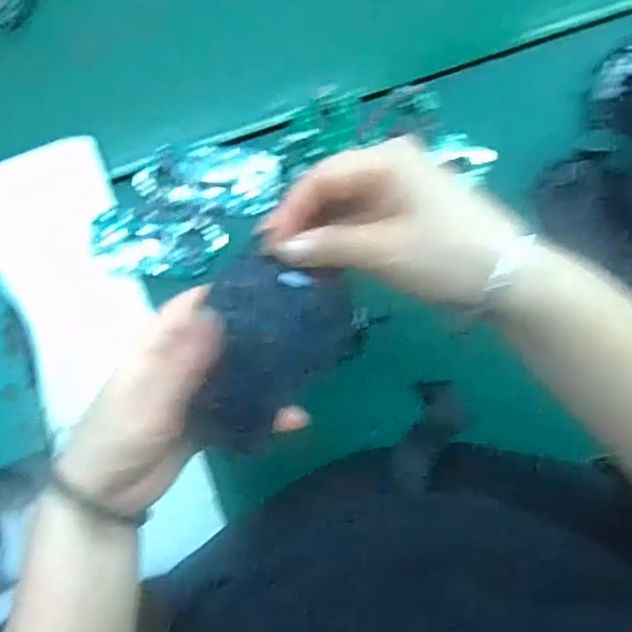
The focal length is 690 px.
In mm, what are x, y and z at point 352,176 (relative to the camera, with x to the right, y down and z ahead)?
(15, -61, 333)

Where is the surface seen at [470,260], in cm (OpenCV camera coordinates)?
(6.6, -2.1, 31.7)

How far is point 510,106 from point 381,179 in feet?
0.77

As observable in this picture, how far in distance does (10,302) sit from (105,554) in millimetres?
247

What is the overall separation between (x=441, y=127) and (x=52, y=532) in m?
0.38

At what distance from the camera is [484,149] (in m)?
0.51

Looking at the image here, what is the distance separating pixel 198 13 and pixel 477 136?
0.22m

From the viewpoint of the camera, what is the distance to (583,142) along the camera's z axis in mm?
519

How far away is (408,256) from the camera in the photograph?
0.32 m

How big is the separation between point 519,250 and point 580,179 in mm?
229

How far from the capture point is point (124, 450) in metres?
0.31

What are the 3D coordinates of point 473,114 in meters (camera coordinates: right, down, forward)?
(0.106, -0.136, 0.521)

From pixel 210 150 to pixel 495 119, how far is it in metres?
0.20

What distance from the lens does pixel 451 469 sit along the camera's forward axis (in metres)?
0.35

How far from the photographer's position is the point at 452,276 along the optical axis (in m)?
0.32

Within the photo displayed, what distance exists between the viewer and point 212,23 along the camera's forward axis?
523 mm

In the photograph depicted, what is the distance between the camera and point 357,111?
0.51 m

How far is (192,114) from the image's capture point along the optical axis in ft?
1.71
